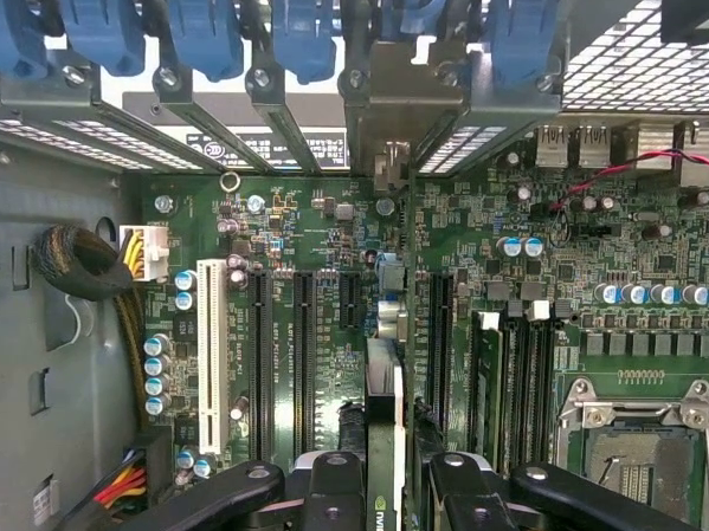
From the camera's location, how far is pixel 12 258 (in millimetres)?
143

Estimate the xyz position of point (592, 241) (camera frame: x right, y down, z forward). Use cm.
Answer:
(10.8, -1.1, 21.1)

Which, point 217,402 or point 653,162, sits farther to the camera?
point 217,402

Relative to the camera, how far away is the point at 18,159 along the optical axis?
0.145 meters

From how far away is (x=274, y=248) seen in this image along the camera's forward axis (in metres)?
0.211

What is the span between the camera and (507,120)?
10.8 centimetres

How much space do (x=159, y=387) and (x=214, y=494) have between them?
0.132m

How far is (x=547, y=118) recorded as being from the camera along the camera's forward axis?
0.108m

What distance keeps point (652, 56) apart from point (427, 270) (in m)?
0.116

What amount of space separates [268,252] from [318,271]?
0.081 ft

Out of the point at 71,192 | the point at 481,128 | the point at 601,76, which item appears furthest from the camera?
the point at 71,192

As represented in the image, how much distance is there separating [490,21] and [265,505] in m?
0.107

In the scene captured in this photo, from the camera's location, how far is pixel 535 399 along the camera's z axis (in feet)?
0.698

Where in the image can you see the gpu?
[382, 422]

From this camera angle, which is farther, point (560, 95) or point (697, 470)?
point (697, 470)

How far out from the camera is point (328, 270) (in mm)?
212

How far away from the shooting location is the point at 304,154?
162mm

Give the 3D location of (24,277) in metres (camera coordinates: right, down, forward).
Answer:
(-0.106, 0.004, 0.149)
